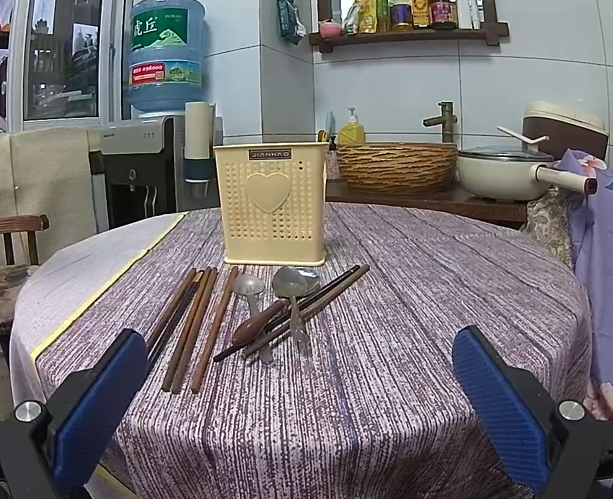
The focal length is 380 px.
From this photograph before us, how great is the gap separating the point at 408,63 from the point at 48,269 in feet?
4.400

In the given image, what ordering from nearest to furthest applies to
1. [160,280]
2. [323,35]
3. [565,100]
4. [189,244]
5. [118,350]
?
1. [118,350]
2. [160,280]
3. [189,244]
4. [565,100]
5. [323,35]

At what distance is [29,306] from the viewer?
34.4 centimetres

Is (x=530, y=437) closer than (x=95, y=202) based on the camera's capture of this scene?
Yes

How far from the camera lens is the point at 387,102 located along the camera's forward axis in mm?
1365

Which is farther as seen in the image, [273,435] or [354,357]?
[354,357]

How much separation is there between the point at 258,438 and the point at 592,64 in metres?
1.531

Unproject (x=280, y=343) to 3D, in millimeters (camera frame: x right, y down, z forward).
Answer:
(-21, 77, 306)

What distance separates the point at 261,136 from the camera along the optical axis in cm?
118.6

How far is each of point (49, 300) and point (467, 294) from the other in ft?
1.535

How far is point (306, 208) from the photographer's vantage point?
47.0 centimetres

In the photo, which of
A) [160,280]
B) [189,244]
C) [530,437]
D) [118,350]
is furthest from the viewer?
[189,244]

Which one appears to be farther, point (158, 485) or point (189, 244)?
point (189, 244)

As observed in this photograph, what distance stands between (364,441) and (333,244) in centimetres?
40.5

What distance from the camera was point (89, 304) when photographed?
364 mm

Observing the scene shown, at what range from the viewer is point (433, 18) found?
109.9cm

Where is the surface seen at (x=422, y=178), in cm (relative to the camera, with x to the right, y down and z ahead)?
(32.4, -19.5, 101.9)

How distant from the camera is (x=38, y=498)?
45 mm

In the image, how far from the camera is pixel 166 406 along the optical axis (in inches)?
8.71

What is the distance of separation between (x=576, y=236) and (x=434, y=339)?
27.34 inches

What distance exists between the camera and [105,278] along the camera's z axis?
0.439m

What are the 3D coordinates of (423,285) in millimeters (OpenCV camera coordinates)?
(131, 41, 413)

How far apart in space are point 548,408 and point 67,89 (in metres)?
1.441
